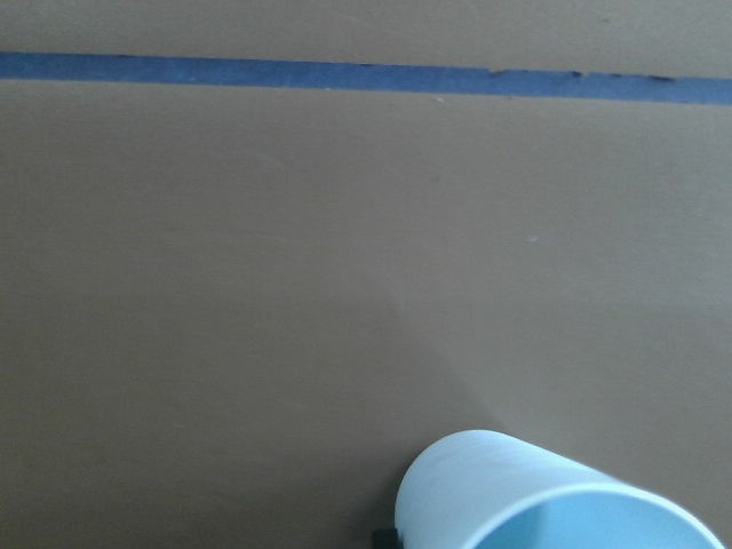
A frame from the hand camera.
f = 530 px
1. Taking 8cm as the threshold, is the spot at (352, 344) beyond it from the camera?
yes
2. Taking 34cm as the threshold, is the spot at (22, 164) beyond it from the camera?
no
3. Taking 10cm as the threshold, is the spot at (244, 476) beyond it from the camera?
yes
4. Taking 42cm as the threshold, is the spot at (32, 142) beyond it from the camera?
no
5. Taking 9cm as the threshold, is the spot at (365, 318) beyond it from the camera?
yes
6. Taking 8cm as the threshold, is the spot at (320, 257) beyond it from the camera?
yes
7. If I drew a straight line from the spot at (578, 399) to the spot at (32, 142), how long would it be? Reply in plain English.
The 3D distance between the spot at (578, 399) and the spot at (32, 142) comes to 22.1cm.
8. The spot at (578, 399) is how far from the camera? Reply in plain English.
The camera sees the spot at (578, 399) at a depth of 19.6cm.
